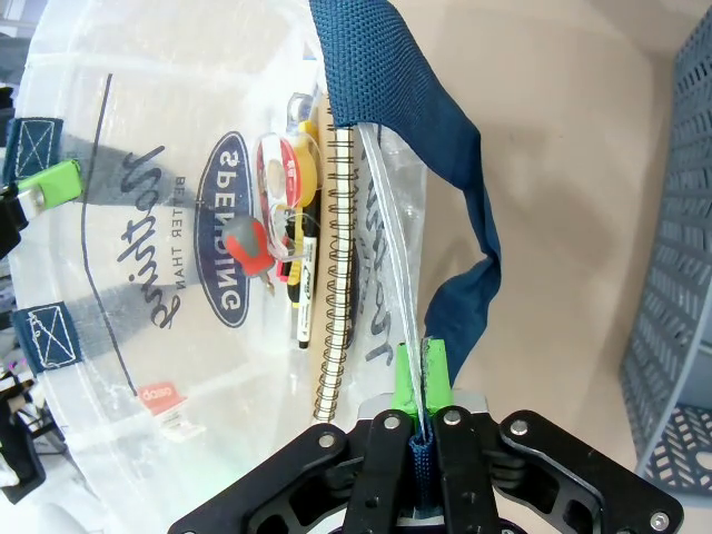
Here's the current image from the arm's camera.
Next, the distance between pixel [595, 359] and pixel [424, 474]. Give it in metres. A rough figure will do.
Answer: about 0.26 m
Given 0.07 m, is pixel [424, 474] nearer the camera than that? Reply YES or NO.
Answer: NO
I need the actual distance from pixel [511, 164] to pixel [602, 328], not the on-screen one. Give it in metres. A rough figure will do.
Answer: about 0.15 m
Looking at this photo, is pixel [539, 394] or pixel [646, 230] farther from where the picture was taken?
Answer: pixel [539, 394]
